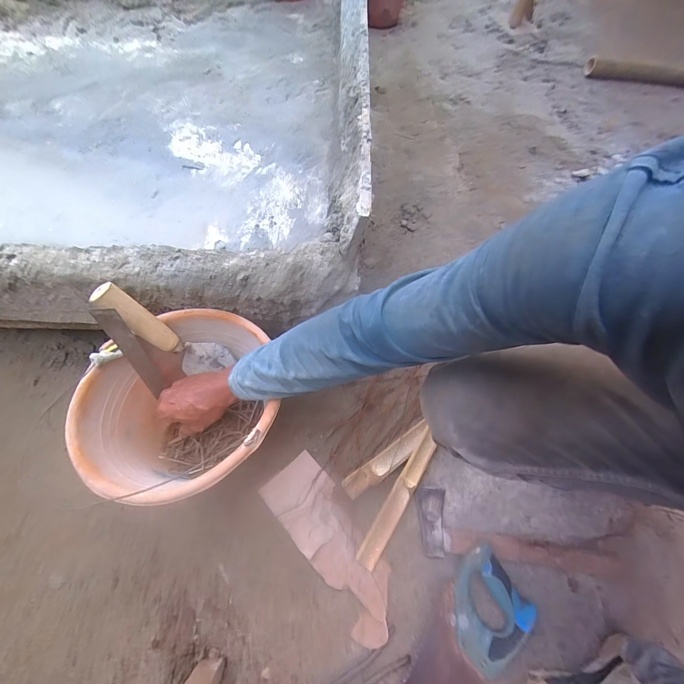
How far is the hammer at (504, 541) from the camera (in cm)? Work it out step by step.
Opposite edges: (415, 498), (623, 573)
Physical span across the view ~ 36.2 cm
Span in pixels = sqrt((623 - 415)**2 + (573 - 498)**2) = 221 px
Focal length ~ 320 px
Distance = focal length * physical span / span in pixels = 320 * 36.2 / 221 = 52.4 cm
